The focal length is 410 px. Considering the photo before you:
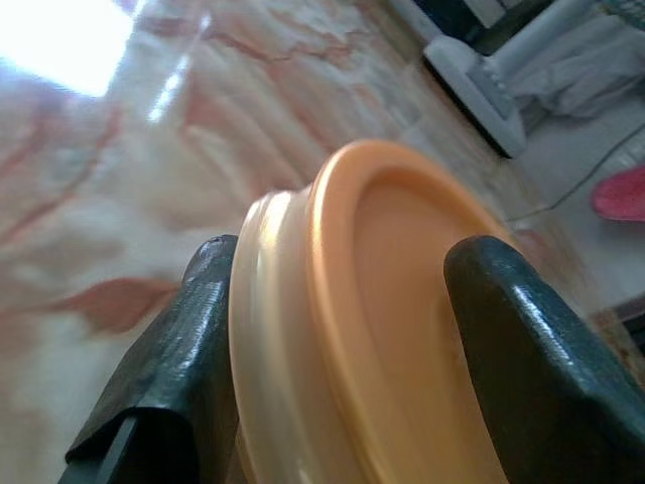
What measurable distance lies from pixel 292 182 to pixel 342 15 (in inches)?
14.59

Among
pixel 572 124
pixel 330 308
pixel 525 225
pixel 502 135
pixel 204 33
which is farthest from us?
pixel 572 124

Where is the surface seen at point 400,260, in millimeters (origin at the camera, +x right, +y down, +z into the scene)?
(19, 5, 105)

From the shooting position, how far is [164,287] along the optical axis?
0.122 m

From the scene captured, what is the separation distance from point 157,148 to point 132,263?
5.2 centimetres

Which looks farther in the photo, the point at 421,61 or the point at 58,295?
the point at 421,61

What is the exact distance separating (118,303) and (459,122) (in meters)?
0.570

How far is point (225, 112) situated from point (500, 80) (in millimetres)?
675

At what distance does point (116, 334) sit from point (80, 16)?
0.134 meters

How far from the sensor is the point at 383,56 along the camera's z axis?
500mm

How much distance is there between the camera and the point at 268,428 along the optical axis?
0.210 feet

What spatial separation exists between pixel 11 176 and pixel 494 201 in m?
0.441

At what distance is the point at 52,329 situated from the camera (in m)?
0.096

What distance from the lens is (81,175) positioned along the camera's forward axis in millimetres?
124

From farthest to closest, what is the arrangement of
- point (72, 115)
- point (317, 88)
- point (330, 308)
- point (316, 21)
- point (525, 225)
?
point (525, 225) → point (316, 21) → point (317, 88) → point (72, 115) → point (330, 308)

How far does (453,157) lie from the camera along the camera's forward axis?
0.439m

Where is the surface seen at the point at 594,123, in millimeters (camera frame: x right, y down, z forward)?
(564, -249, 866)

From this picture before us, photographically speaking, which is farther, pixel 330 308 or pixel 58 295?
pixel 58 295

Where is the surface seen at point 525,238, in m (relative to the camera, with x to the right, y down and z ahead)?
(0.220, -0.003, 0.456)

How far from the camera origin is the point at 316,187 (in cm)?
8.3

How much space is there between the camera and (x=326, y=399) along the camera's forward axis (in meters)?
0.063

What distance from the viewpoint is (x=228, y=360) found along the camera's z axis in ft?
0.225
